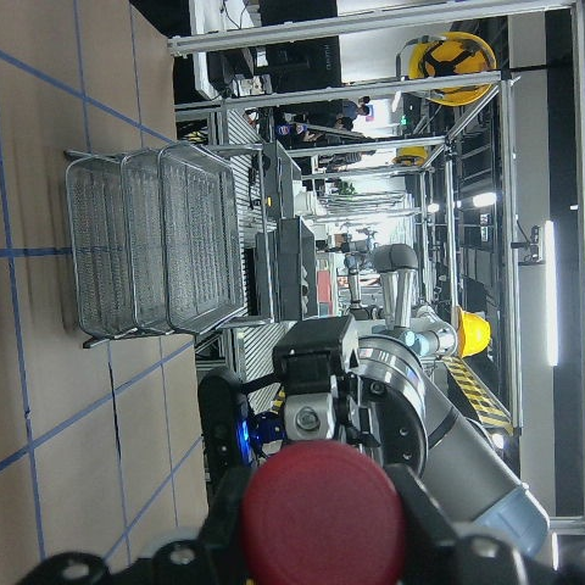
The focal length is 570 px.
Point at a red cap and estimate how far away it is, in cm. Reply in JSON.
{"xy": [321, 508], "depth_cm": 11.1}
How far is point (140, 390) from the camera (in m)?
1.01
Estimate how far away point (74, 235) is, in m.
0.78
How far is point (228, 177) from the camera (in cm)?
97.9
